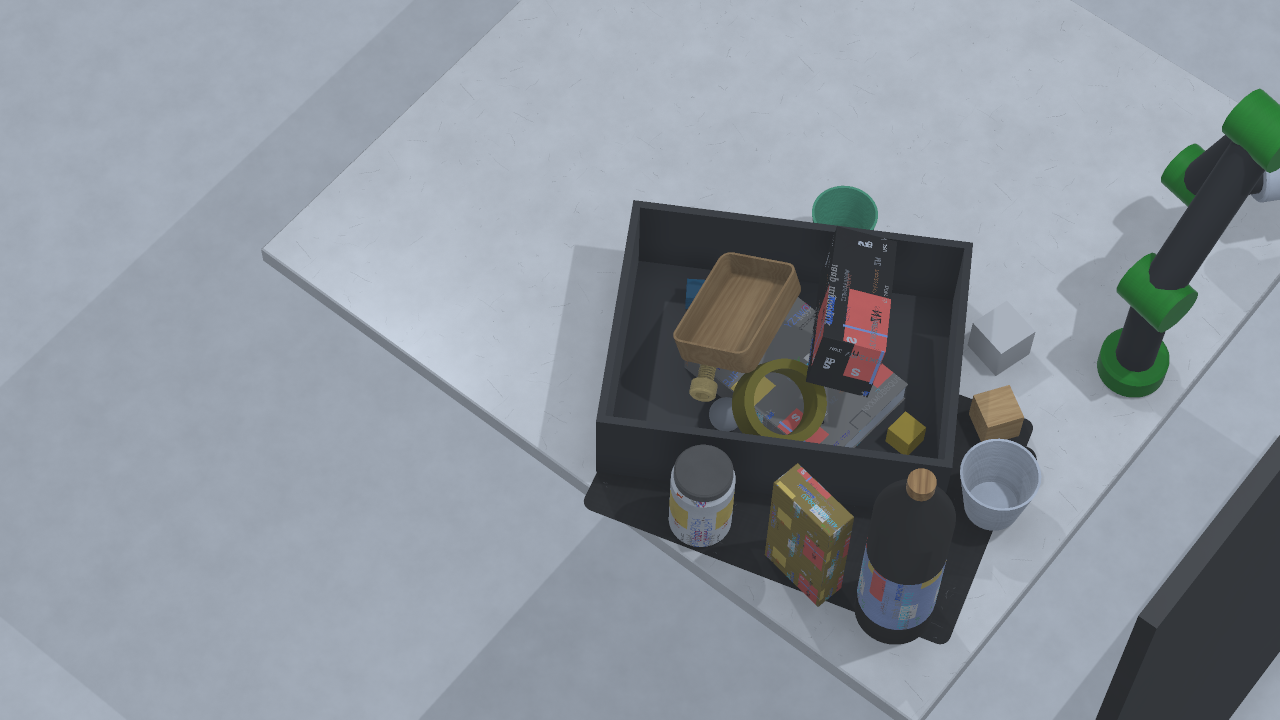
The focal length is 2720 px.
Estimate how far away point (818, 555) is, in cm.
296.8
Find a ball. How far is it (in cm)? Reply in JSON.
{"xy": [722, 415], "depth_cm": 314.2}
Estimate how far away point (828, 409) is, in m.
3.149
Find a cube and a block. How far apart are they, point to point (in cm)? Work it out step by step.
Cube: pixel (996, 414), depth ≈ 314.1 cm
Block: pixel (905, 434), depth ≈ 313.8 cm
Difference across the image ≈ 10.8 cm
Depth difference = 314.1 - 313.8 = 0.3 cm
Straight-line distance = sqrt(difference across the image^2 + depth difference^2) = sqrt(10.8^2 + 0.3^2) = 10.8 cm
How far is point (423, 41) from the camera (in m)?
4.573
